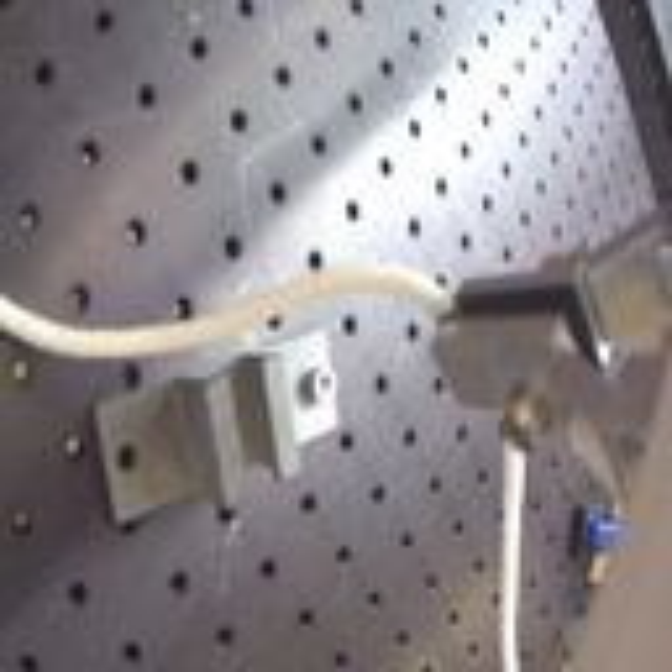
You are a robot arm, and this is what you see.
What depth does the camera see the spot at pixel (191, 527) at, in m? Maybe 0.180 metres.
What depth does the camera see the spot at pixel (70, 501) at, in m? Maybe 0.155 metres.
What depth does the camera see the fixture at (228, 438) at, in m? Maybe 0.157 metres.
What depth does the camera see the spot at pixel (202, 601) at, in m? Maybe 0.182 metres.
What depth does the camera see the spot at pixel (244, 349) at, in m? Maybe 0.192 metres.
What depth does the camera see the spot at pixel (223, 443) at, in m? Maybe 0.155 metres.
